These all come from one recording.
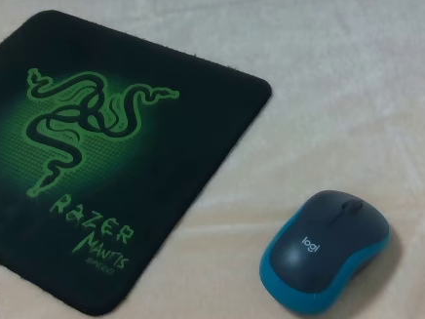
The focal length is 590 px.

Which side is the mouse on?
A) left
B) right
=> B)
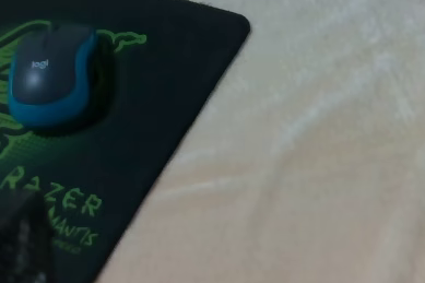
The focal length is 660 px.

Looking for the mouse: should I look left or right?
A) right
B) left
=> B)
